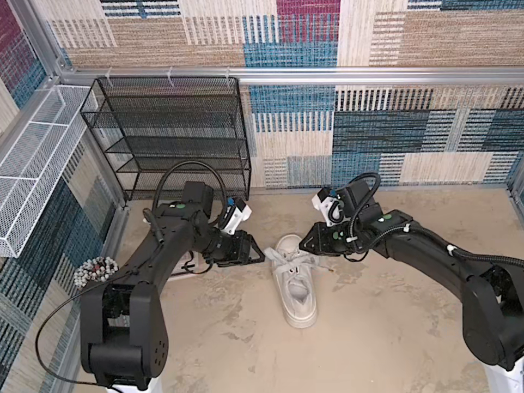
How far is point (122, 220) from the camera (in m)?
1.200
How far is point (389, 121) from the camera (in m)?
1.097
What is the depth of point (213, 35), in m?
0.902
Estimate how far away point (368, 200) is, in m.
0.773
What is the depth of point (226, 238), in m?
0.829
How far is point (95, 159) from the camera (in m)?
1.119
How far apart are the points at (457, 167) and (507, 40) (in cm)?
38.3
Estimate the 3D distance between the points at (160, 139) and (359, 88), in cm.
54.1
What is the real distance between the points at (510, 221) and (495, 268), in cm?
65.4
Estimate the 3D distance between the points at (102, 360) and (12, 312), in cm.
42.6
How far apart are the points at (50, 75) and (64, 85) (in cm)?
3.3
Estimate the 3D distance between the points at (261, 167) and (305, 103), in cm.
23.8
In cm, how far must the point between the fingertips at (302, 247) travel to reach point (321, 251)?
11.3
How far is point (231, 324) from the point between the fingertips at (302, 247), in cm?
24.8
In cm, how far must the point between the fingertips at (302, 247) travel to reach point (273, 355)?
24.9
